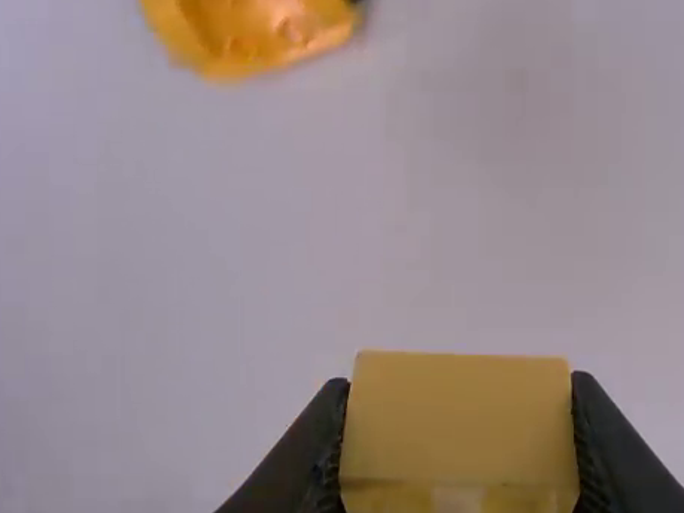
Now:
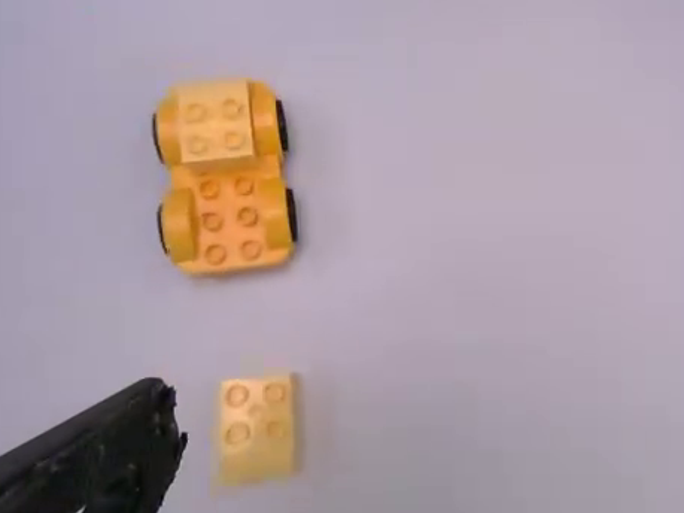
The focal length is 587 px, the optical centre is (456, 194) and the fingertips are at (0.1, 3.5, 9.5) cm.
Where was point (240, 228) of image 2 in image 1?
[268, 1]
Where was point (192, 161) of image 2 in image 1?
out of view
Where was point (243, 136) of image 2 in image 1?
out of view
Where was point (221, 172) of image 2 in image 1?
out of view
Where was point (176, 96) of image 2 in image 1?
out of view
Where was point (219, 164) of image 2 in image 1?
out of view
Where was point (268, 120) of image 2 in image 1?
out of view
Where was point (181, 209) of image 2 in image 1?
out of view
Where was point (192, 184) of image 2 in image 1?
out of view
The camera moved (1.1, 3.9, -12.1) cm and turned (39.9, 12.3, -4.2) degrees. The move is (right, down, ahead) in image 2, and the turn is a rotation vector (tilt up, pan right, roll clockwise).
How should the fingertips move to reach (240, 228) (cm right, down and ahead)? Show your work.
In image 1: (268, 1)
Lens distortion: small
Corrected for the turn = (268, 1) rotated by (-39.9, -12.3, 4.2) degrees = (109, 410)
Disparity in y = 410 − 228 = 182 px
Pixels from centre = 410 − 194 = 216 px
Depth = (focal length × move down − pixels from centre × move ahead) ÷ disparity = (587 × 3.9 − 216 × (-12.1)) ÷ 182 = (2289.3 − (-2613.6)) ÷ 182 = 4902.9 ÷ 182 = 26.9 cm
Right of the camera = (x − centre x) × depth ÷ focal length = (240 − 456) × 26.9 ÷ 587 = -9.9 cm
Down from the camera = (y − centre y) × depth ÷ focal length = (228 − 194) × 26.9 ÷ 587 = 1.6 cm
From the fingertips = (right, down, depth) − fingertips = (-9.9, 1.6, 26.9) − (0.1, 3.5, 9.5) = (-10.0, -1.9, 17.4) cm
Is that point where the fingertips would close? no
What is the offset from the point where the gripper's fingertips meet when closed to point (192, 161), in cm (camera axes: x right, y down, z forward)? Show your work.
In image 1: out of view, so can't triangulate
Estimated depth ≈ 26.4 cm
Right of the camera = (x − centre x) × depth ÷ focal length = (192 − 456) × 26.4 ÷ 587 = -11.9 cm
Down from the camera = (y − centre y) × depth ÷ focal length = (161 − 194) × 26.4 ÷ 587 = -1.5 cm
From the fingertips = (right, down, depth) − fingertips = (-11.9, -1.5, 26.4) − (0.1, 3.5, 9.5) = (-12.0, -5.0, 16.9) cm
Is that point where the fingertips would close? no
